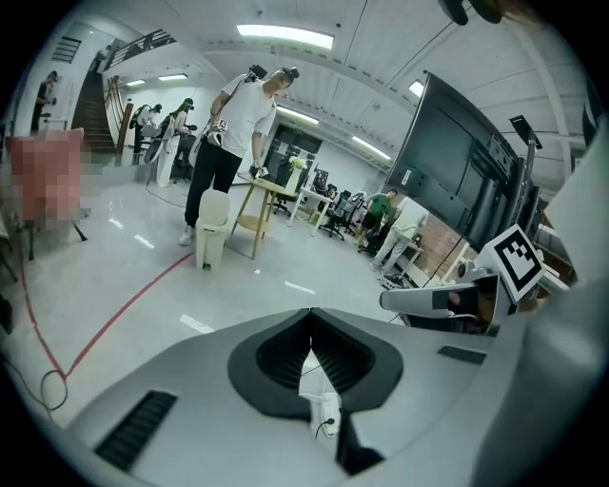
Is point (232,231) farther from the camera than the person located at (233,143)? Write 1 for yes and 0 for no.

1

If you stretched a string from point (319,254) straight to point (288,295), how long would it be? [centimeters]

105.4 centimeters.

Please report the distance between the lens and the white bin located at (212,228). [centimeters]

82.1 centimeters.

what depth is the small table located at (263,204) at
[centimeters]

126.0 centimeters.

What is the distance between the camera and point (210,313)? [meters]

0.713 meters.

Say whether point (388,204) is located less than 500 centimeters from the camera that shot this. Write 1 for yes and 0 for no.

1

